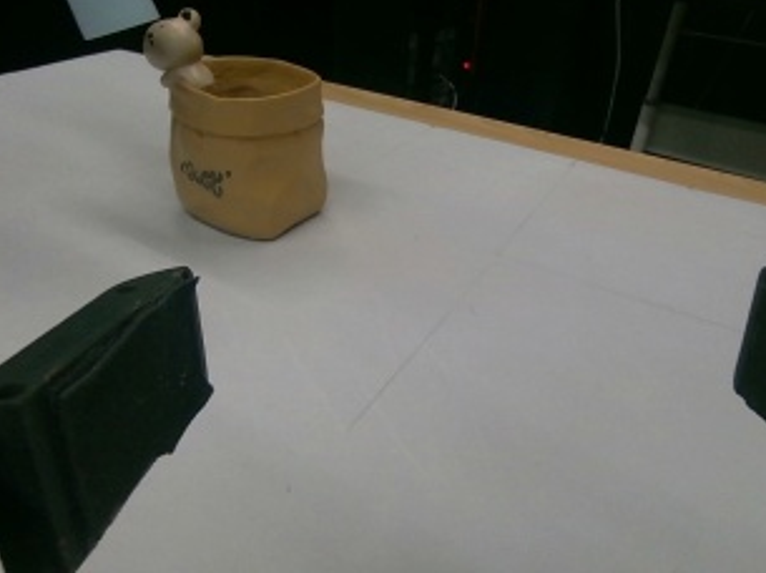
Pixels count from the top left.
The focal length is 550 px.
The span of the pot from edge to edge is 7.6 cm.
